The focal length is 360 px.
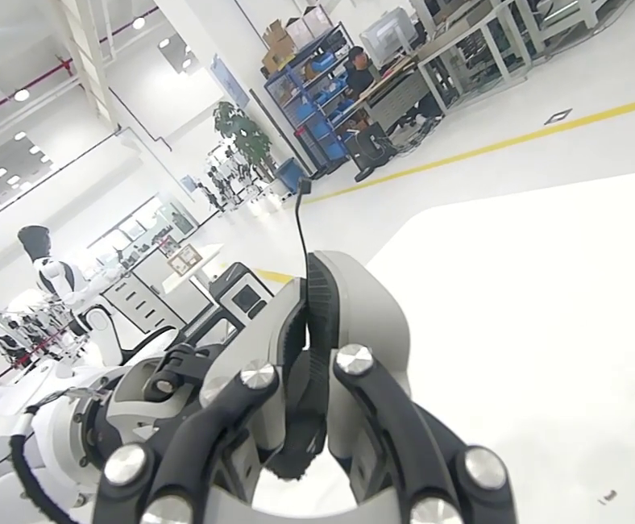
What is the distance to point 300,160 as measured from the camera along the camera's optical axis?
195.26 inches

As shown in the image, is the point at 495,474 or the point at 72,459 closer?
the point at 495,474

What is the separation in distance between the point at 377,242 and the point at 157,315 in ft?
7.049

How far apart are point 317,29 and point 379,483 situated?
16.870 ft

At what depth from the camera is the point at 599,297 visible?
1.138 feet

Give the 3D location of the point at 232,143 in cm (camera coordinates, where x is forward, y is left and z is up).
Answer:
(564.1, 134.6, 183.7)

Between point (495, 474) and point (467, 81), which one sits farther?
point (467, 81)

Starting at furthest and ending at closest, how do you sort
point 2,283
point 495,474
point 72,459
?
point 2,283
point 72,459
point 495,474

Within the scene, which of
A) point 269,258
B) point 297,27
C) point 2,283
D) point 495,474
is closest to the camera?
point 495,474

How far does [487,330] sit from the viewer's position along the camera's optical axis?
0.397 meters

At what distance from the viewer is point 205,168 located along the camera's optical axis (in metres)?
5.951

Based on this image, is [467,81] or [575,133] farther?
[467,81]

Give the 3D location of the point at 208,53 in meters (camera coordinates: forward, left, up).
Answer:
(4.414, 1.344, 2.534)

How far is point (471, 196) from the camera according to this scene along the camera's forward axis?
223.1 centimetres

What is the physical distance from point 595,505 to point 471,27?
399.3 centimetres

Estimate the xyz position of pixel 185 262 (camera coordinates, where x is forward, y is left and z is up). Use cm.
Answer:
(274.9, 102.5, -1.0)

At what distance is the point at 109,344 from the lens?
110.84 inches

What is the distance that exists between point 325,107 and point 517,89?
2.170 m

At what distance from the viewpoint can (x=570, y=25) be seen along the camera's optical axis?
3.168m

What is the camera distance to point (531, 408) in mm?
301

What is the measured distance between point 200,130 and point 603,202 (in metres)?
6.382

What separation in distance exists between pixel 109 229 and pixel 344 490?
6529mm

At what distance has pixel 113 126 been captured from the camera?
19.598 feet
